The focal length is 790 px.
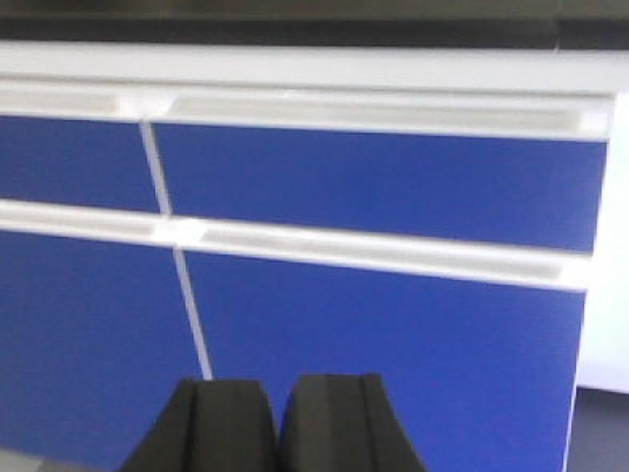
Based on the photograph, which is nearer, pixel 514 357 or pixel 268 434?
pixel 268 434

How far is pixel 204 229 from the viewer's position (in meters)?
0.76

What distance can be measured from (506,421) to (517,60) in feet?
1.30

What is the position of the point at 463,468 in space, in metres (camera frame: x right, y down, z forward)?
(0.161, 0.252, 0.861)

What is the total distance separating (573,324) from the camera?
2.316 ft

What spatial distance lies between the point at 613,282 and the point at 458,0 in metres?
0.62

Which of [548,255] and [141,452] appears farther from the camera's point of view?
[548,255]

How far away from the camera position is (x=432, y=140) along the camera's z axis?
63.3 centimetres

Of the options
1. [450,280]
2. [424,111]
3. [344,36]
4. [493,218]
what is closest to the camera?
[344,36]

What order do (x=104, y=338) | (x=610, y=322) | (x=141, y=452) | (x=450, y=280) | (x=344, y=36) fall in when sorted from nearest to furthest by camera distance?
(x=141, y=452)
(x=344, y=36)
(x=450, y=280)
(x=104, y=338)
(x=610, y=322)

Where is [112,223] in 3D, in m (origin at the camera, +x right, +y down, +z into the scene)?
(-0.206, -0.013, 0.793)

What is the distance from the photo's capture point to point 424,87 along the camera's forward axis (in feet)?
1.97

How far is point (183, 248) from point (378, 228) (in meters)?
0.21

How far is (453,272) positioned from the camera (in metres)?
0.71

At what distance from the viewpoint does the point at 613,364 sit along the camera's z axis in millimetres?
1156

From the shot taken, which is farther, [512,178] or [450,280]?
[450,280]

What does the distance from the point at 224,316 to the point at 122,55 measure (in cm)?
30.2

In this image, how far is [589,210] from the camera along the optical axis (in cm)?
63.4

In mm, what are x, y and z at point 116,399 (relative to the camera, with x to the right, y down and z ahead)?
(-248, 205, 974)

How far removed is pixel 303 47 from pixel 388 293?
0.26 m

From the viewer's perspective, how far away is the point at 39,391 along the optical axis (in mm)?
1010

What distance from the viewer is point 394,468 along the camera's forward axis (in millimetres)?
95

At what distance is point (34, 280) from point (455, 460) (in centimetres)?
50.9
